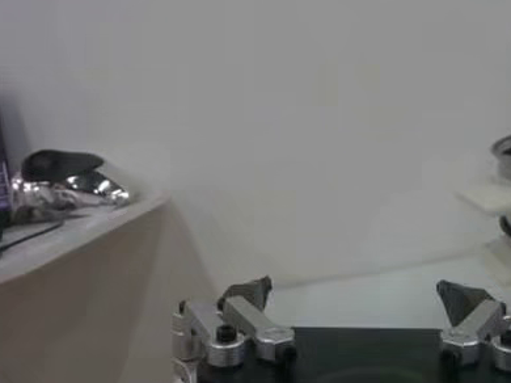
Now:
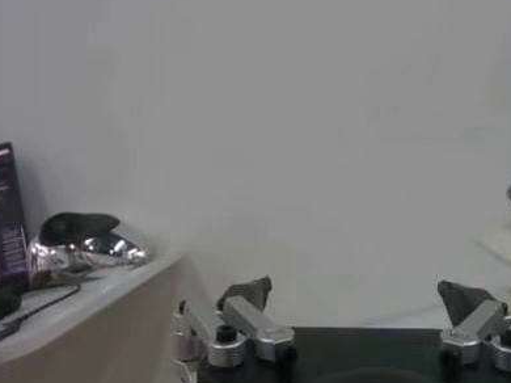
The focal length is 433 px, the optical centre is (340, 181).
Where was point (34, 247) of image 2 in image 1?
[16, 183]
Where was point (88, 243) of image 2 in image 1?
[72, 181]
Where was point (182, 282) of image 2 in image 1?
[167, 224]
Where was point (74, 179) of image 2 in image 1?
[57, 116]
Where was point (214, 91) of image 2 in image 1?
[204, 32]
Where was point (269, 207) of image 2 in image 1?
[256, 156]
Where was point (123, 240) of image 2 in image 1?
[108, 180]
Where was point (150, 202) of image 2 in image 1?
[135, 144]
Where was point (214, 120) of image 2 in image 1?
[203, 63]
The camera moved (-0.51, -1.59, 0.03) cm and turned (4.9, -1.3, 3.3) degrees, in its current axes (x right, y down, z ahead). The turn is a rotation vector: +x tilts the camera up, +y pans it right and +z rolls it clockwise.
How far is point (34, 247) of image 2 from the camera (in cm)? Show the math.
Match in image 1: (16, 183)
Lens distortion: small
Corrected for the turn = (16, 183) rotated by (-4.9, 1.3, -3.3) degrees = (31, 238)
Disparity in y = 238 - 247 = -9 px, too small to triangulate
Estimated depth: about 67.5 cm
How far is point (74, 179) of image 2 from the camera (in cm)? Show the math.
Match in image 1: (57, 116)
Lens distortion: small
Corrected for the turn = (57, 116) rotated by (-4.9, 1.3, -3.3) degrees = (71, 170)
Disparity in y = 170 - 179 = -9 px, too small to triangulate
Estimated depth: about 73.3 cm
